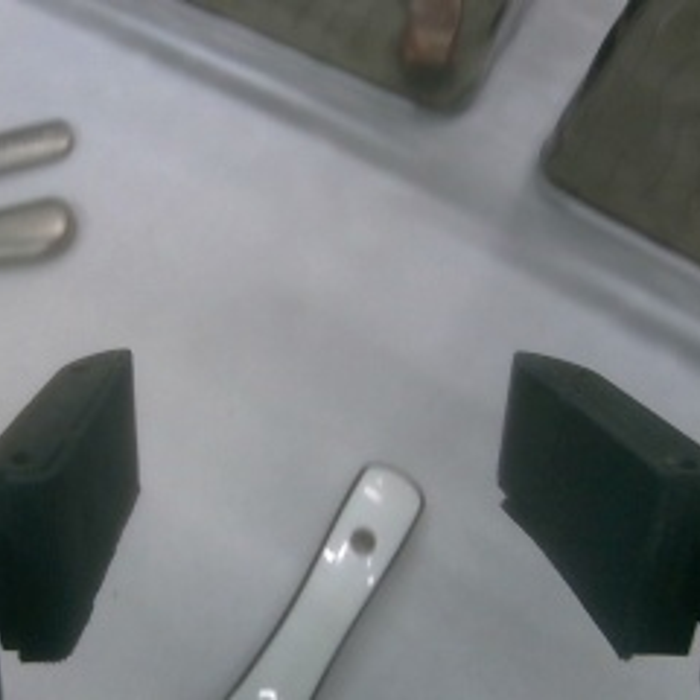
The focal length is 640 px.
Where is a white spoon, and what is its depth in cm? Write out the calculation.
Pixel: (328, 584)
Opposite edges: (306, 581), (359, 612)
Apparent size = √((359 - 306)² + (612 - 581)²) = 61 px
Real size ≈ 1.4 cm
Depth = focal length × real size / apparent size = 640 × 1.4 / 61 = 14.7 cm
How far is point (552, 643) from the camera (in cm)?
14.7
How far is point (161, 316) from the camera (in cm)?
17.7
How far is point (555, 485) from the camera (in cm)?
8.6
